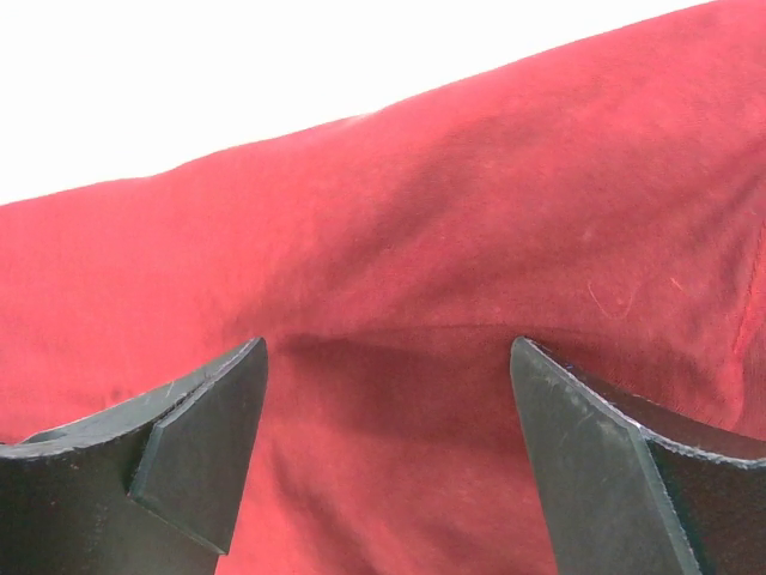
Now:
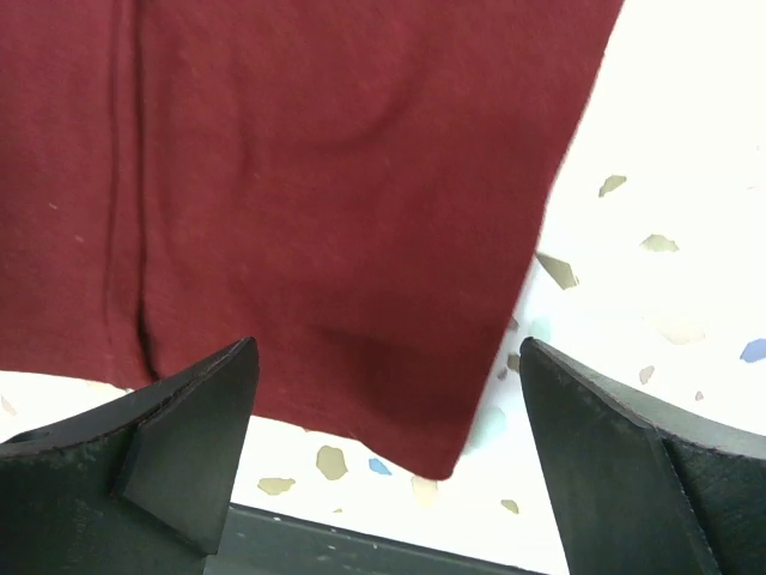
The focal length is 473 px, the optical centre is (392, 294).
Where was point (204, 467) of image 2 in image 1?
on the gripper
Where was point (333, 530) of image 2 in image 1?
out of view
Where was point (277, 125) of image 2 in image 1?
out of view
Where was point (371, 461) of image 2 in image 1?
out of view
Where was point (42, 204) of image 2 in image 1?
out of view
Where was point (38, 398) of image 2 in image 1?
out of view
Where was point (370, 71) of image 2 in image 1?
out of view
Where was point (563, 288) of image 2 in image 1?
out of view
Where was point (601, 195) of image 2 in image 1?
out of view
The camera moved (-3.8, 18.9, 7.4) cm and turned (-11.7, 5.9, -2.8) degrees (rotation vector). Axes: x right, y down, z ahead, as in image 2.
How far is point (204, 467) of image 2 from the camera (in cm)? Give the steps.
Match in image 1: it moves with the camera, so can't triangulate
Depth by eye ≈ 10.7 cm
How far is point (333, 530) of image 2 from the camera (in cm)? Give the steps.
Match in image 1: out of view, so can't triangulate
Depth by eye ≈ 21.2 cm
